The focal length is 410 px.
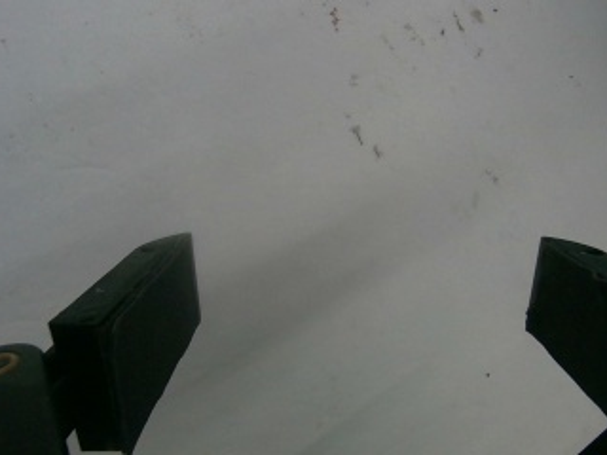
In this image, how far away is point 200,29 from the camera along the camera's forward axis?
0.142 m

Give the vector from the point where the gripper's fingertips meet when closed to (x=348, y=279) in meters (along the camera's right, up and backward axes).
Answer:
(0.001, -0.012, -0.037)

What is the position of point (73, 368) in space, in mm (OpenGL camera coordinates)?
(-35, -22, -63)

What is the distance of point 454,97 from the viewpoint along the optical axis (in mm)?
163

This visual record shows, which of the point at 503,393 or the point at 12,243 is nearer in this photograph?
the point at 12,243

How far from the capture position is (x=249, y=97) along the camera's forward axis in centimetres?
14.5

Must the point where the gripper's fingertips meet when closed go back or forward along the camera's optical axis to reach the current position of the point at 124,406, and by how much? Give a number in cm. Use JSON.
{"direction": "back", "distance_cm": 4.5}

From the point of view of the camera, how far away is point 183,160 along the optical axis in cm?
13.8

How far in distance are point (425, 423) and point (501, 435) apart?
0.035 m

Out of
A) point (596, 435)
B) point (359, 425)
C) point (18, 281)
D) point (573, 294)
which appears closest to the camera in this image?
point (573, 294)

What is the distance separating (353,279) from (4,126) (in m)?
0.122

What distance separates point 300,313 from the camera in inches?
5.70

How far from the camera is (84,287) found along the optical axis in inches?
5.11

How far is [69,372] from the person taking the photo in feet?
0.209

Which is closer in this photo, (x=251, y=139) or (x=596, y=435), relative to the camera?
(x=251, y=139)

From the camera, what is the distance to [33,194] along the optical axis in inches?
5.04

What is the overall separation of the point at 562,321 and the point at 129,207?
0.123 meters

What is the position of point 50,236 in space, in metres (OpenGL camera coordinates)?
(-0.078, -0.003, -0.128)

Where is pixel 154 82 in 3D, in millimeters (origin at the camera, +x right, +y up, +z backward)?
(-49, 48, -138)

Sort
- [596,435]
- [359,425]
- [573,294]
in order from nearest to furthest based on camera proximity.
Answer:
[573,294] → [359,425] → [596,435]

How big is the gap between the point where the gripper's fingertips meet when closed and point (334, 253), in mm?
37

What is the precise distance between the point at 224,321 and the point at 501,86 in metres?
0.146

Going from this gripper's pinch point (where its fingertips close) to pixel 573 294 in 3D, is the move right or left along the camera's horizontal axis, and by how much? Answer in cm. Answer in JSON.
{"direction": "right", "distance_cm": 3.7}

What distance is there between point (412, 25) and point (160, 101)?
10.1 centimetres

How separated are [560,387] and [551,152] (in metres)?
0.100

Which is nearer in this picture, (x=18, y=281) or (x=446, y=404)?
(x=18, y=281)

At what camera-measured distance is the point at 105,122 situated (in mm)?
134
